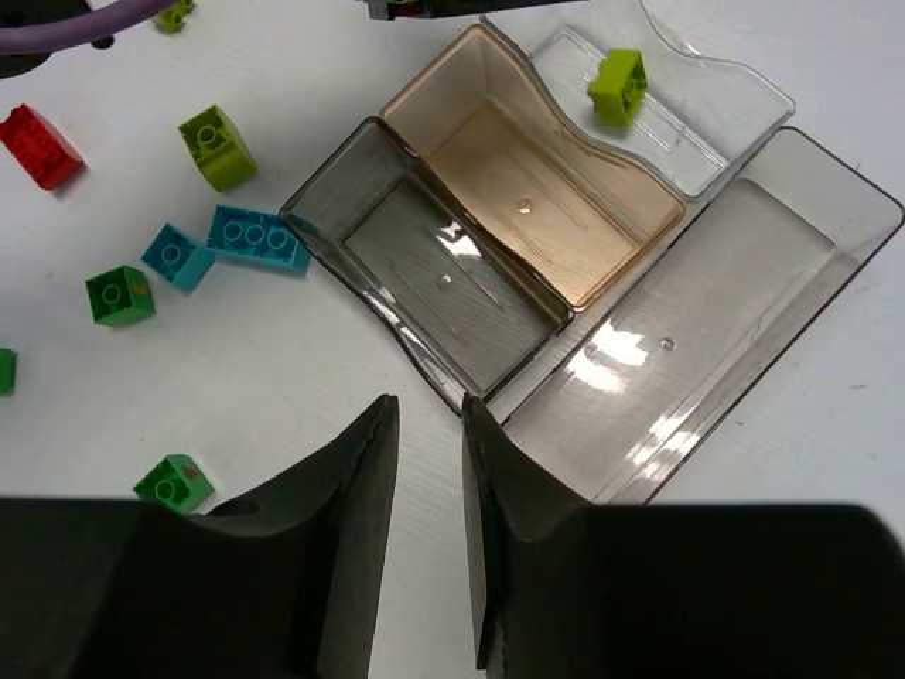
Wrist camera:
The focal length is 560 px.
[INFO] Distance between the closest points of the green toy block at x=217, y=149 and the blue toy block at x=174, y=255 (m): 0.038
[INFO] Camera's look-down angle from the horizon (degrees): 78
